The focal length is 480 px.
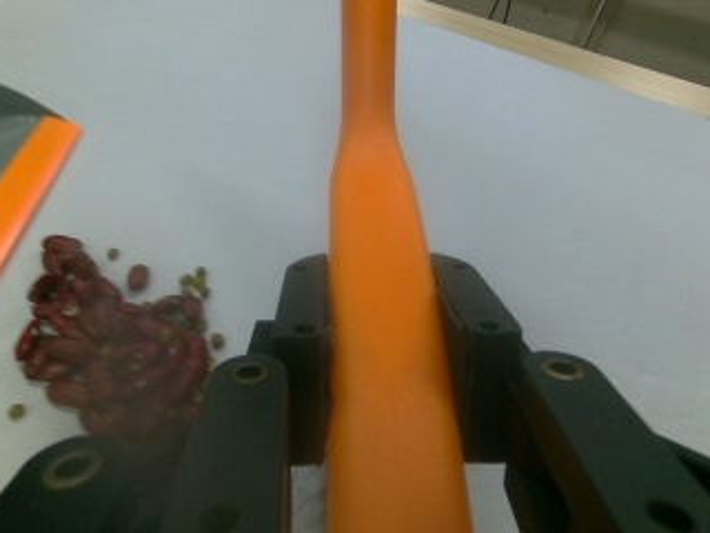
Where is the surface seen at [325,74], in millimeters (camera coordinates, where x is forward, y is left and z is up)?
(296, 19, 118)

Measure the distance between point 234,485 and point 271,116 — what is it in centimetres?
23.7

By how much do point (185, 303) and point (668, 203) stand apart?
9.25 inches

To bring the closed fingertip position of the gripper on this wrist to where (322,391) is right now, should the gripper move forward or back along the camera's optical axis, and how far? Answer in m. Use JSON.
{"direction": "back", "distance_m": 0.034}

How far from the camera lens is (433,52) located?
0.331 meters

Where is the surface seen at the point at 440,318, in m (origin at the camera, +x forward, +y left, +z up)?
(0.092, -0.016, -0.010)

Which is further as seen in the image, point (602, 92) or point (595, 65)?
point (595, 65)

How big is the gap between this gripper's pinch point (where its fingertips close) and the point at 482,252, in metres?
0.109

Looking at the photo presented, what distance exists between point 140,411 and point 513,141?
0.745 ft

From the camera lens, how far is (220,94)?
0.269m

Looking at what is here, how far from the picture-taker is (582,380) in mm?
69

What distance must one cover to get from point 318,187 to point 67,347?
12.2 centimetres

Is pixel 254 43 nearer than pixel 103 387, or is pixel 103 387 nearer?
pixel 103 387

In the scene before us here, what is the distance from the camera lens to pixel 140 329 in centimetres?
16.0

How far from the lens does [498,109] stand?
0.949 feet

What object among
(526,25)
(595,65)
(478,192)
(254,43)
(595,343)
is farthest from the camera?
(526,25)

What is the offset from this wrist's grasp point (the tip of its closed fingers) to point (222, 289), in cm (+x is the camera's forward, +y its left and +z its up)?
(6.6, 5.3, -0.2)

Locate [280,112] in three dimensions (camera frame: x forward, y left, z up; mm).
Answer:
(263, 41, 85)

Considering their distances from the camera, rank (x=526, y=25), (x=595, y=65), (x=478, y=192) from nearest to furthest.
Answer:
(x=478, y=192), (x=595, y=65), (x=526, y=25)

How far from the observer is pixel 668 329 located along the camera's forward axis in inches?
7.57

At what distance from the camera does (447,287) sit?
9.3 cm

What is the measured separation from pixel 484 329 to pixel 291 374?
0.031m

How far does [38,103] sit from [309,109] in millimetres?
143

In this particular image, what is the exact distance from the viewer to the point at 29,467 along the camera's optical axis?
2.17 inches

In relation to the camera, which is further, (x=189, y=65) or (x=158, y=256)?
(x=189, y=65)

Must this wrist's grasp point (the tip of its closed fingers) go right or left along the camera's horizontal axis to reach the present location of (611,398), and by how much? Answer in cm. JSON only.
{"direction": "right", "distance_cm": 3.0}

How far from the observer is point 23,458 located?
13.2 centimetres
